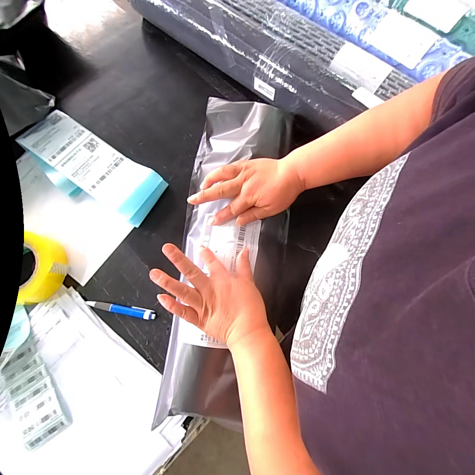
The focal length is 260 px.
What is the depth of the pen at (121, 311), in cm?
45.4
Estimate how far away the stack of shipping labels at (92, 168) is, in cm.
51.0
